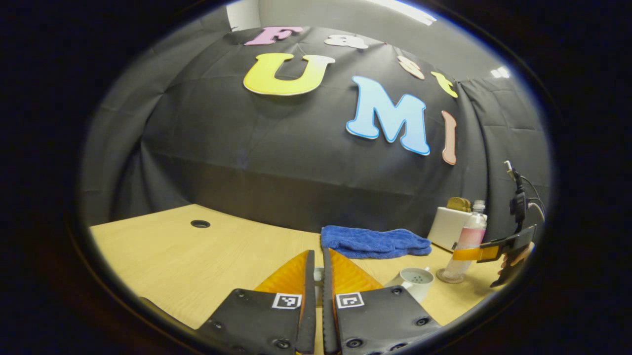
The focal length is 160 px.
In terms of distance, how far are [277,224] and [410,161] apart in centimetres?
56.0

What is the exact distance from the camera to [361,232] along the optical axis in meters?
0.494

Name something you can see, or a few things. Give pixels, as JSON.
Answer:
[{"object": "teapot lid", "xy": [319, 276]}]

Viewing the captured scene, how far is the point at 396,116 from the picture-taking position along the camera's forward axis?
1.707 feet

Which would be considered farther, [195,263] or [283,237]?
[283,237]

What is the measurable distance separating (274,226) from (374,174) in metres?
0.401

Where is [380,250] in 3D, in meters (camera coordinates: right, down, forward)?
(0.177, 0.214, 0.363)

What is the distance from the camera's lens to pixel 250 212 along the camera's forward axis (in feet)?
1.631

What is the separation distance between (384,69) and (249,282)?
993 mm

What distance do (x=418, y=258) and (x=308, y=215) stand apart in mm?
401

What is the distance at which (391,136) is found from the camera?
1.706 ft

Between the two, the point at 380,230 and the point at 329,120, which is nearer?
the point at 329,120

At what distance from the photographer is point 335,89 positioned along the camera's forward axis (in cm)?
50.3

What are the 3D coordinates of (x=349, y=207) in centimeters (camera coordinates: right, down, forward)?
(11.8, 10.2, 52.7)

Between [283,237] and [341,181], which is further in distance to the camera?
[341,181]

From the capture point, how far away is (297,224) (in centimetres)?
51.6

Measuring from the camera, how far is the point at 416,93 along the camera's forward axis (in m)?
0.538

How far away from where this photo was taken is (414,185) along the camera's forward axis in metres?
0.541
